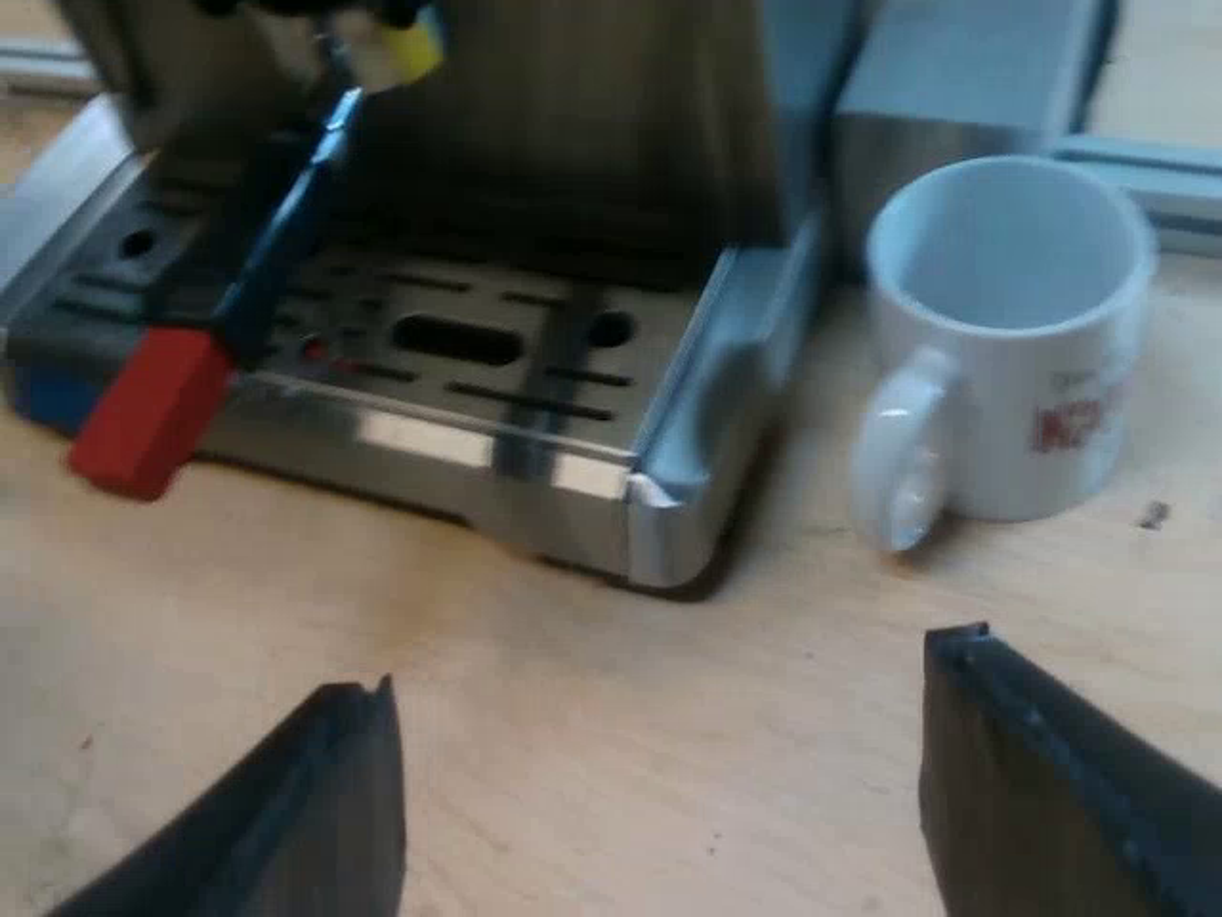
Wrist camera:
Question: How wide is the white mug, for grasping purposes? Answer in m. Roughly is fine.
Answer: 0.08 m.

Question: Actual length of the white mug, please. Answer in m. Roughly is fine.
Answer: 0.12 m.

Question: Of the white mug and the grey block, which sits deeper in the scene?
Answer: The grey block.

